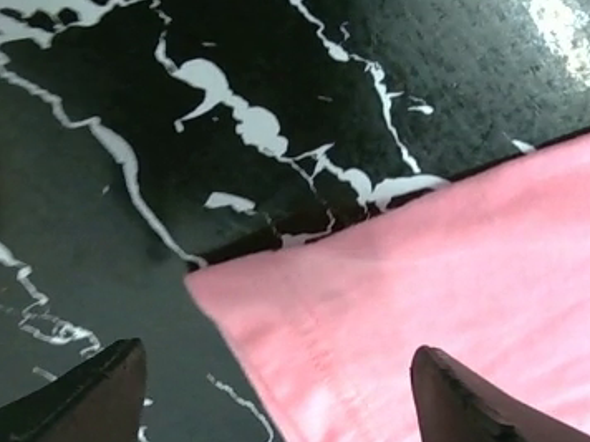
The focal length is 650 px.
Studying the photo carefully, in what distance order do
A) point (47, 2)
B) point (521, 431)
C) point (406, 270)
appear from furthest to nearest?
point (406, 270) → point (47, 2) → point (521, 431)

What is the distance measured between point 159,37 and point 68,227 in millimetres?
51

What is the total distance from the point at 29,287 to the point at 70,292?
0.034ft

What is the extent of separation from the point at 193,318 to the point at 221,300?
1.5 centimetres

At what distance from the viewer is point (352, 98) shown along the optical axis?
13.9 cm

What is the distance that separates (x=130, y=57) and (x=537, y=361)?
13.5 cm

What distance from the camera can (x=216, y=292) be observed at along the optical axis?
0.159m

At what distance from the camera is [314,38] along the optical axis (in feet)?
0.434

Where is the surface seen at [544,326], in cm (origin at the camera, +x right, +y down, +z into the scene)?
(6.8, 2.9, 17.5)

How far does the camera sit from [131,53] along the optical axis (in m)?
0.132

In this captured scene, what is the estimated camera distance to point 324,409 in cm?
18.7

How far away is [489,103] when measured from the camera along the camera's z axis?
14.1cm

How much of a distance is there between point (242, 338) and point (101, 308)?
38 millimetres

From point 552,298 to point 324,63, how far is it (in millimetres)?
89

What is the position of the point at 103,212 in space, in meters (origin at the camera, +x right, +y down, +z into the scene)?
(-0.045, -0.002, 0.151)

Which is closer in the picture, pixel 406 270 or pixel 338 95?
pixel 338 95

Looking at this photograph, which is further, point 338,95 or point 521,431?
point 338,95

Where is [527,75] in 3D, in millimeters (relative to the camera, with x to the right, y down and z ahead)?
(49, -30, 139)

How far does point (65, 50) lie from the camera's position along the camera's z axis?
131 mm

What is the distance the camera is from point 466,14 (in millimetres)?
131

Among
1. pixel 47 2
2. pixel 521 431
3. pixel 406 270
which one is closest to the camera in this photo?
pixel 521 431

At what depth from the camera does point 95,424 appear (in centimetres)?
10.7

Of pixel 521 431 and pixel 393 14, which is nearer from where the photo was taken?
pixel 521 431
